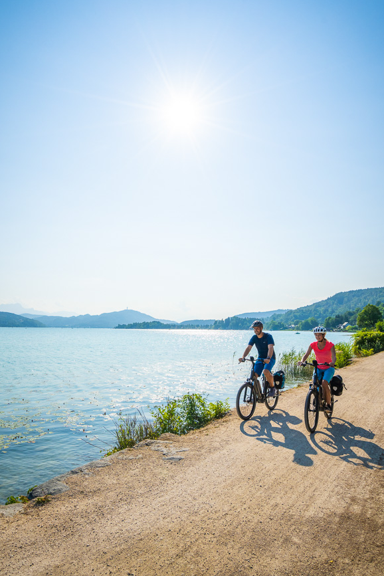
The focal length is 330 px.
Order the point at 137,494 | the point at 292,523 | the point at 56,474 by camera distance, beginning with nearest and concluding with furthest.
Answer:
the point at 292,523 < the point at 137,494 < the point at 56,474

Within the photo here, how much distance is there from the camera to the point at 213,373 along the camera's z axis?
99.9 ft

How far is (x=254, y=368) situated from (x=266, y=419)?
5.17ft

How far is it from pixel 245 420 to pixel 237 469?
12.3ft

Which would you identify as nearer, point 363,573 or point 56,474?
point 363,573

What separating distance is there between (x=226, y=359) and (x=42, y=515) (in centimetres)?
3949

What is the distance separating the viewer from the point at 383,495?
541 cm

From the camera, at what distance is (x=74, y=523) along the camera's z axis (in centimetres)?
477

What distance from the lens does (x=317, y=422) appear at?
8.90m

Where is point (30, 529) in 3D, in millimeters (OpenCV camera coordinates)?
(-2290, 3458, 4697)

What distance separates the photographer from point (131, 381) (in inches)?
1012

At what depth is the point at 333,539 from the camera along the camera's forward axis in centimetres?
424

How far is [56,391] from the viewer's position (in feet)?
71.6

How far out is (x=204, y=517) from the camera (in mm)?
4764

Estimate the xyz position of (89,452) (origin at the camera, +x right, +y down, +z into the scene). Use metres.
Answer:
(-3.49, 5.66, 11.24)

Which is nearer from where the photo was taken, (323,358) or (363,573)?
(363,573)

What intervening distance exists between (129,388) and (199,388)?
4786 mm

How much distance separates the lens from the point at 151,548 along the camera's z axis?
13.5ft

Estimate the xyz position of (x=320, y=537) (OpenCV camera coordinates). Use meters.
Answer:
(1.63, 3.21, 4.26)

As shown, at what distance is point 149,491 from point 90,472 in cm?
167

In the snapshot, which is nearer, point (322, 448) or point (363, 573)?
point (363, 573)

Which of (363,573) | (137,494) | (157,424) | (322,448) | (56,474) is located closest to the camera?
(363,573)

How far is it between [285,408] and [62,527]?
28.5 feet
